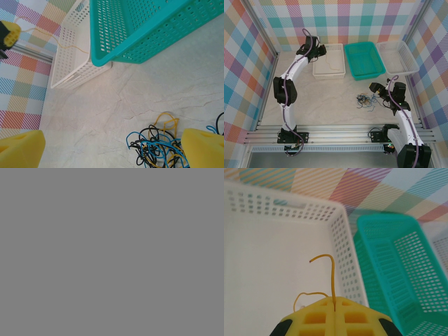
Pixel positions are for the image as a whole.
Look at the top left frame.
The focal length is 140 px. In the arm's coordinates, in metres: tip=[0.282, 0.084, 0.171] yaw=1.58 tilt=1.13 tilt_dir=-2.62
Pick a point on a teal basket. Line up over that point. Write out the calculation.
Teal basket: at (112, 35)
Going straight down, the gripper lands at: (196, 142)
Offset right in the picture ~ -0.099 m
Offset up in the picture ~ 0.232 m
Picture right, in the arm's axes = (cos(yaw), sin(yaw)) = (cos(1.58), sin(1.58)) = (-0.009, 1.000)
Picture up, in the arm's axes = (-sin(yaw), cos(yaw)) = (-1.000, -0.009)
Move = offset right * picture right + offset up * picture up = -0.099 * (-0.009, 1.000) + 0.232 * (-1.000, -0.009) = (-0.231, -0.101) m
New position = tip + move = (0.282, 0.084) + (-0.231, -0.101) = (0.051, -0.017) m
Length of the move = sqrt((-0.231)**2 + (-0.101)**2) = 0.252 m
Lined up before moving (within 0.02 m)? 0.252 >= 0.02, so no
